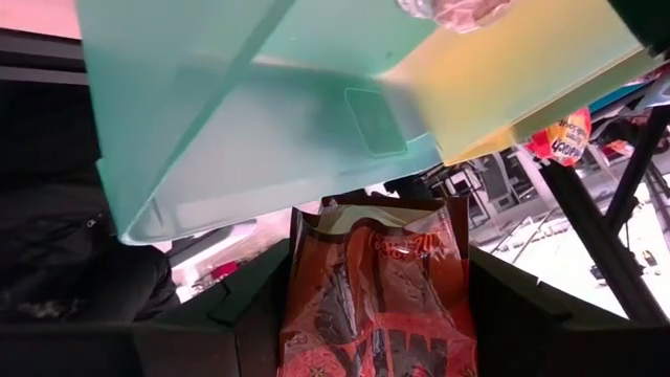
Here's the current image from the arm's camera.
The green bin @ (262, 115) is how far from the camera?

147 mm

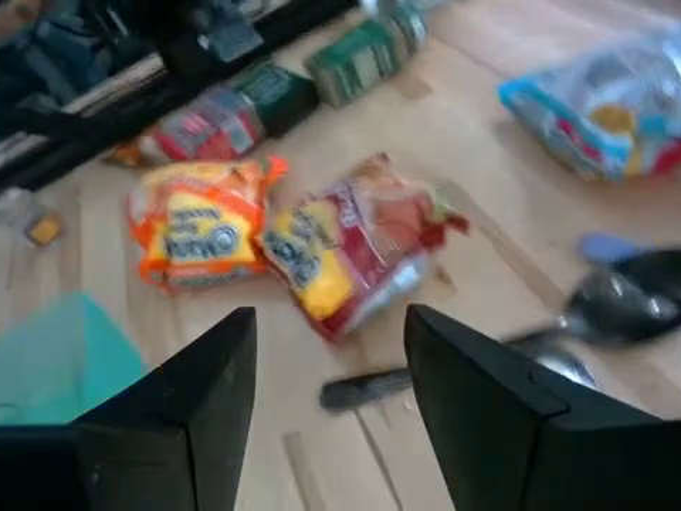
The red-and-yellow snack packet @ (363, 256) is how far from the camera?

252 mm

